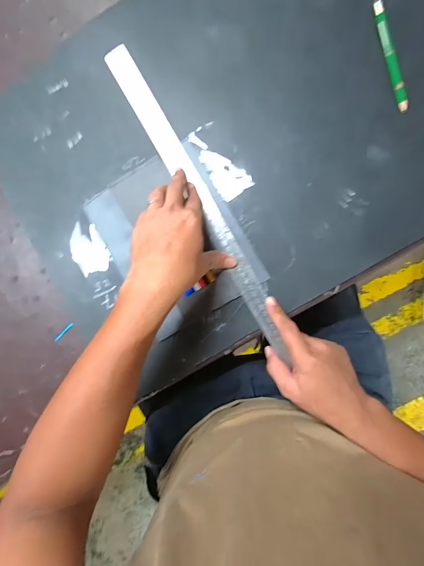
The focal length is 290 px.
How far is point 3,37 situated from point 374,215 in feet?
1.904

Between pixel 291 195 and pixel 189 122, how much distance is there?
6.63 inches

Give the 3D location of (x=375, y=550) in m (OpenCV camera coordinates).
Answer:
(0.124, 0.202, 0.215)

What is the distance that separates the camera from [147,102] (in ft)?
1.329

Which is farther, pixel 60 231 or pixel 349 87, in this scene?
pixel 60 231

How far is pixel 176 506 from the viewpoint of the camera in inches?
11.64

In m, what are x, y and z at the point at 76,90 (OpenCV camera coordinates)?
(-0.188, -0.267, 0.421)

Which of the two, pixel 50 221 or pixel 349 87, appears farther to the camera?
pixel 50 221

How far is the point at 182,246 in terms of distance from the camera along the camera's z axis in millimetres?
302

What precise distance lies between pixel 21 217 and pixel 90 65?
23.2cm

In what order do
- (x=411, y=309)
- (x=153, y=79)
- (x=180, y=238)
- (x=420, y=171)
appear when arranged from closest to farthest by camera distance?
(x=180, y=238) → (x=420, y=171) → (x=153, y=79) → (x=411, y=309)

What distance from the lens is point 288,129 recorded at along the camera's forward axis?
383 millimetres

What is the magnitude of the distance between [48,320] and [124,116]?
31.0 centimetres

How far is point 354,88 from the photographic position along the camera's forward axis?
371 millimetres

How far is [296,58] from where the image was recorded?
39.1 centimetres

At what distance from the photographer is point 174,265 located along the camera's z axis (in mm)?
296

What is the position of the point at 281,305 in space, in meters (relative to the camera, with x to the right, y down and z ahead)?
(0.092, 0.029, 0.384)

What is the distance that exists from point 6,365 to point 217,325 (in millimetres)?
326

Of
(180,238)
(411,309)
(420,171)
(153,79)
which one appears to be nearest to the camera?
(180,238)

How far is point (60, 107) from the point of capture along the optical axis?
426 mm

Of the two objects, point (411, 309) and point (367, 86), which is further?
point (411, 309)

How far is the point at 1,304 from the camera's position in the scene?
44.3cm

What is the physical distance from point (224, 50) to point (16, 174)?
1.107ft
